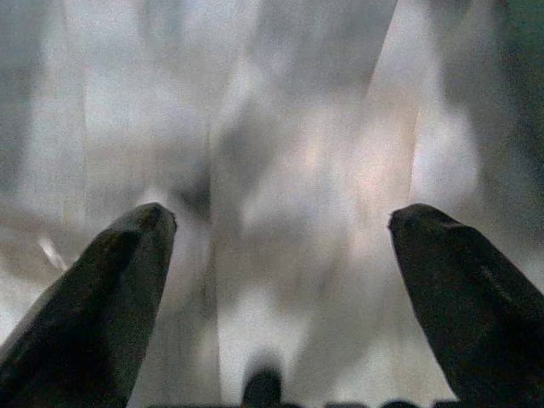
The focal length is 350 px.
The straight-line distance between the surface at 300,156 and the surface at 310,376 is 43 cm.
Relative to the camera, the surface at 212,50 sits at a depth of 78 cm.
The distance between the camera and the surface at 43,71 comes out to 81 cm.
Comparing the surface at 264,341 and the surface at 284,34, the smaller distance from the camera belongs to the surface at 264,341.
For the surface at 310,376 versus the surface at 300,156, the deeper object is the surface at 300,156.
